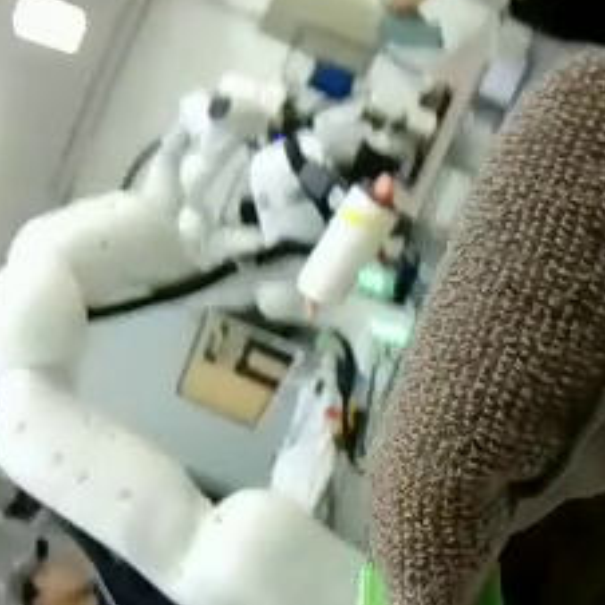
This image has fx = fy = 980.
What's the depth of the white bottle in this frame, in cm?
81.7 cm
